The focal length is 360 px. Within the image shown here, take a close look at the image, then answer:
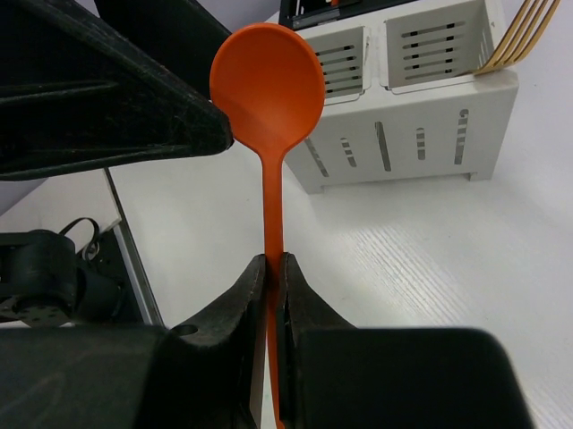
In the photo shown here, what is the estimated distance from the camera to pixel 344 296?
34.5 cm

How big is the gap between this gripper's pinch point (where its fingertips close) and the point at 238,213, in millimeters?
286

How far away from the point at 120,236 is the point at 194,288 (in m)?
0.151

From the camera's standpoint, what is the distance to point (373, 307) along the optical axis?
13.05 inches

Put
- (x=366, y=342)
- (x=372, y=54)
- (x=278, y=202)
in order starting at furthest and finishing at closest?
(x=372, y=54), (x=278, y=202), (x=366, y=342)

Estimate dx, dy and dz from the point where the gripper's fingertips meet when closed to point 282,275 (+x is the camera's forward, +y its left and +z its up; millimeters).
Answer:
(-33, -3, 0)

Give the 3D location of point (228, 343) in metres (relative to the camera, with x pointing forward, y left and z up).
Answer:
(0.056, 0.010, -0.020)

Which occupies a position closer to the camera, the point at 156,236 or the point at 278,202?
the point at 278,202

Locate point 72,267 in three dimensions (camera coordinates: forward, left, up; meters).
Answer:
(0.357, 0.219, -0.052)

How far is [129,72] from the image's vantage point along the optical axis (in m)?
0.101

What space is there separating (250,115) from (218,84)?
0.016 m

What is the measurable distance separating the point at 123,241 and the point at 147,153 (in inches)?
15.95

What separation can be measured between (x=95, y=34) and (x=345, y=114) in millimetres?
202

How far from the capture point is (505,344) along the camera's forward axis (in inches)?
11.16

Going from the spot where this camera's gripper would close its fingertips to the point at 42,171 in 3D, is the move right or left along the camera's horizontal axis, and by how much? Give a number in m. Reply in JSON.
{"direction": "left", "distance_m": 0.075}

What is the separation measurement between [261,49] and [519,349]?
299 mm

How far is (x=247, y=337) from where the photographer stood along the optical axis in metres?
0.071

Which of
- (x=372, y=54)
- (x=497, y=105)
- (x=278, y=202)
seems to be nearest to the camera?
(x=278, y=202)

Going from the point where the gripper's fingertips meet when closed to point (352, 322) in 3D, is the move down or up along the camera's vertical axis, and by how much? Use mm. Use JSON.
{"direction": "down", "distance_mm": 80}

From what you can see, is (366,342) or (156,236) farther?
(156,236)

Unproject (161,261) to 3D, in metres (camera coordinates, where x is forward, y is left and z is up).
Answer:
(0.442, 0.159, -0.056)

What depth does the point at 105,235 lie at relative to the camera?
1.596ft

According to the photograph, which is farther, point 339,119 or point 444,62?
point 444,62

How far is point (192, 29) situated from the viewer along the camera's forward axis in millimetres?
151

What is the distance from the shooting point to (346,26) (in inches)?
11.93

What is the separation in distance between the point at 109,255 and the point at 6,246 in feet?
0.489

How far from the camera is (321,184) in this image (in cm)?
37.8
